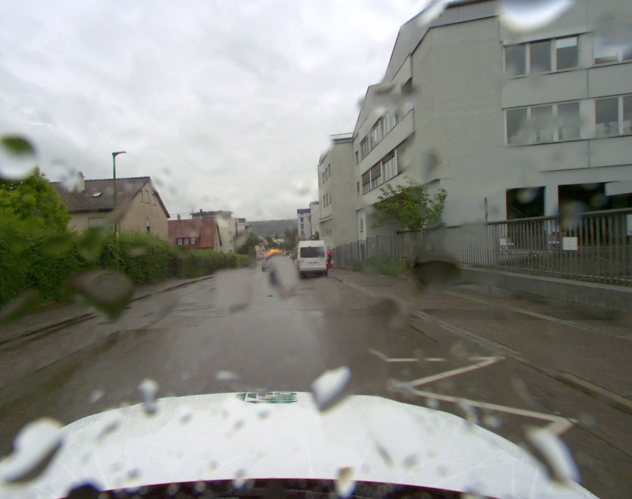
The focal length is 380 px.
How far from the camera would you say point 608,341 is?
6413mm

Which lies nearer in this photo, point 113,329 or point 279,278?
point 113,329

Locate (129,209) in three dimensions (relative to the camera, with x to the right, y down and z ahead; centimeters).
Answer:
(-1462, -306, 2741)

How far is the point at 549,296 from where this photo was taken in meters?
10.6

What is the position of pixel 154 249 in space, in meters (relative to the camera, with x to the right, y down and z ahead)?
(-9.29, 0.00, 20.25)

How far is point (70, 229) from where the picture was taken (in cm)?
1220

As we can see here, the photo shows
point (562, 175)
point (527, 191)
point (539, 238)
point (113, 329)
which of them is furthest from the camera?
point (527, 191)

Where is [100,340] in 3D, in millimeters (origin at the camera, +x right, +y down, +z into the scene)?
(-4143, 1720, 6681)

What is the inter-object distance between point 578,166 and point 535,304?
13438 millimetres

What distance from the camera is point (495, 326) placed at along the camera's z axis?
769cm

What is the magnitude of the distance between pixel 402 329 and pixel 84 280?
1205cm

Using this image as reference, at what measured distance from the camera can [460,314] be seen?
9120 millimetres

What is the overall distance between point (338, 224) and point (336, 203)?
7.99 ft

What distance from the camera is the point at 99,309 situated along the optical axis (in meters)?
10.7

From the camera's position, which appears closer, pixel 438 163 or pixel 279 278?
pixel 438 163

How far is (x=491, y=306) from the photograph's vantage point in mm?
10284

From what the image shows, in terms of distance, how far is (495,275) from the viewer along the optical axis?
1274 cm

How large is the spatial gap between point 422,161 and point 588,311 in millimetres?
15341

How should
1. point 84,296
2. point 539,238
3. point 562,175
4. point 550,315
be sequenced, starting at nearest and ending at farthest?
point 550,315 < point 539,238 < point 84,296 < point 562,175

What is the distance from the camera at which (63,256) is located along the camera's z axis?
11.5 m

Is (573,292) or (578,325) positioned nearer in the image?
(578,325)

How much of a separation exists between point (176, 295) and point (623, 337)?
1318 cm

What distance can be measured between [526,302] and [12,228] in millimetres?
13747
